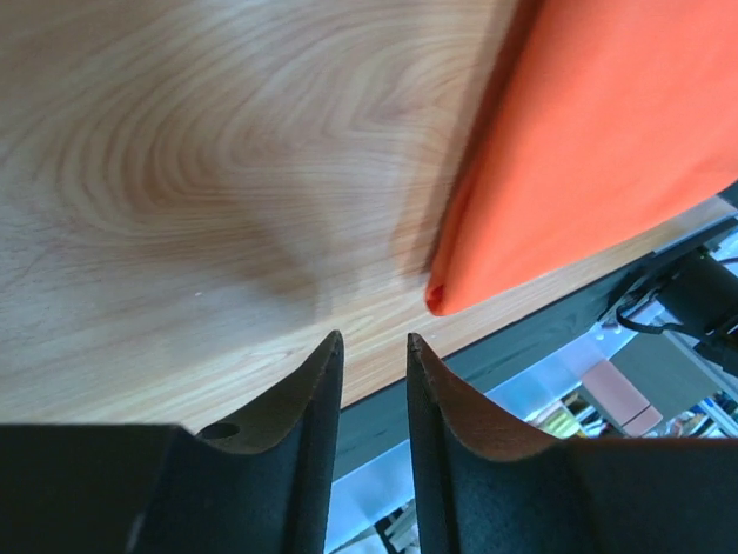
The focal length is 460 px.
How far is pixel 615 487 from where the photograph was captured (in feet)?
0.099

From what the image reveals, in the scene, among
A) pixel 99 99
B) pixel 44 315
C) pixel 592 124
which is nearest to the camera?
pixel 99 99

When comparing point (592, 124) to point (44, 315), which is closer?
point (44, 315)

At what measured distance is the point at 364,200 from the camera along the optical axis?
0.122 m

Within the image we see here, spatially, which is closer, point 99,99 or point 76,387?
point 99,99

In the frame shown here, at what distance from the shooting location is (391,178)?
4.77 inches

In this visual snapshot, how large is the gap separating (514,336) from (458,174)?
211mm

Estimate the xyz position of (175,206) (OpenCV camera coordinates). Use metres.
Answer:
(-0.038, -0.014, 0.091)

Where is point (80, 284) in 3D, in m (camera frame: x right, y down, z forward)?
(-0.058, 0.001, 0.092)

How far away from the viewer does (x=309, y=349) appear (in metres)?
0.169

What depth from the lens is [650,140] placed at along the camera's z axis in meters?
0.172

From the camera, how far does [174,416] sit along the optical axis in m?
0.151

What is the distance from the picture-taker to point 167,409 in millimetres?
145

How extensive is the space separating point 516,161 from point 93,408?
5.36 inches

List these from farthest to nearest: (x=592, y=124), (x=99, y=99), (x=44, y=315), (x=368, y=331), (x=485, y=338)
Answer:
(x=485, y=338) → (x=368, y=331) → (x=592, y=124) → (x=44, y=315) → (x=99, y=99)

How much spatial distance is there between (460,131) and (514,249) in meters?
0.070

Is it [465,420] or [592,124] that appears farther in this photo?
[592,124]

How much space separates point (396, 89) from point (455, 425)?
70 millimetres

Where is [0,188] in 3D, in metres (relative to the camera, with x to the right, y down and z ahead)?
(-0.057, -0.014, 0.071)

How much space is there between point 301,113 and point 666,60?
11.6 centimetres

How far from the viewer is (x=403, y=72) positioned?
97 mm

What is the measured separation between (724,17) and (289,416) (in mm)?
165

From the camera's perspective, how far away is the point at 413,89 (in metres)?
0.102
